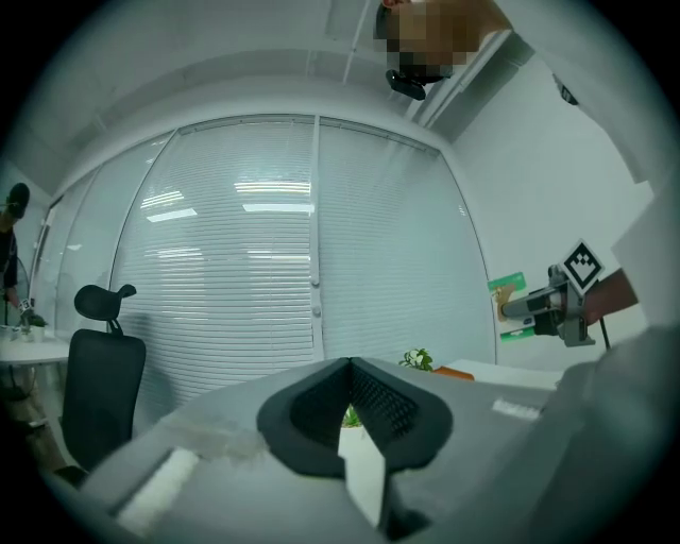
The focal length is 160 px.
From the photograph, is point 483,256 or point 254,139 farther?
point 483,256

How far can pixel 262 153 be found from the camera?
2.193 feet

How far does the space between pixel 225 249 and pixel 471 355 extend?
129.5cm

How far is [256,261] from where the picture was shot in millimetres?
558

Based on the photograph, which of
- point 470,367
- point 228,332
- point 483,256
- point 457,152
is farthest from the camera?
point 457,152

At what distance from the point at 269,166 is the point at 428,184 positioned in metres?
0.932

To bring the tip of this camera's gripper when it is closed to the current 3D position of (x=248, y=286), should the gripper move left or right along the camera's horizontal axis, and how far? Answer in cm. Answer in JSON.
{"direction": "left", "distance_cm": 34.8}

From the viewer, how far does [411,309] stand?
2.165ft

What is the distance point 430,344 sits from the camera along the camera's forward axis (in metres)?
0.645

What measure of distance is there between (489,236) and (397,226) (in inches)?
28.14

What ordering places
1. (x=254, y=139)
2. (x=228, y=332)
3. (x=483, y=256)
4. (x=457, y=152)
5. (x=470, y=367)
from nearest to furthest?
1. (x=228, y=332)
2. (x=470, y=367)
3. (x=254, y=139)
4. (x=483, y=256)
5. (x=457, y=152)

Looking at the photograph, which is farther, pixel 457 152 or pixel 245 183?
pixel 457 152

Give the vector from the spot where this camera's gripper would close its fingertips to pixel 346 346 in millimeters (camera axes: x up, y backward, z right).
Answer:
(-226, -463, 12)

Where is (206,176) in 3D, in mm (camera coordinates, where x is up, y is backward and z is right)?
(472, -577, -661)

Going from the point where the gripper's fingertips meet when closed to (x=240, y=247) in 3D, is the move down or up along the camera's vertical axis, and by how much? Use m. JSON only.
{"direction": "up", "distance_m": 0.154}

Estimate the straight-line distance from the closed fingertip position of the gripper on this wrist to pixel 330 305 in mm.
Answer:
491

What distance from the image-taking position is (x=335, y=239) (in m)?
0.652

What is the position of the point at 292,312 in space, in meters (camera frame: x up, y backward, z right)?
(-0.143, -0.549, -0.174)

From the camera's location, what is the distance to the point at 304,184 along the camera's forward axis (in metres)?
0.672

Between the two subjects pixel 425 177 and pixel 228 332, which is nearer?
pixel 228 332

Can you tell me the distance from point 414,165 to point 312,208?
787 millimetres

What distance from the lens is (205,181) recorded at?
571 millimetres

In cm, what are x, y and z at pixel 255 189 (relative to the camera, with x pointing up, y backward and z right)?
(37.2, -61.7, -38.3)

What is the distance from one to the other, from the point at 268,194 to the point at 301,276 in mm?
396

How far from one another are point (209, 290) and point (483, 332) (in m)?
1.389

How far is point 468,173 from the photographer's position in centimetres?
94.9

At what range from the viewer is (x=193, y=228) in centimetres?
52.2
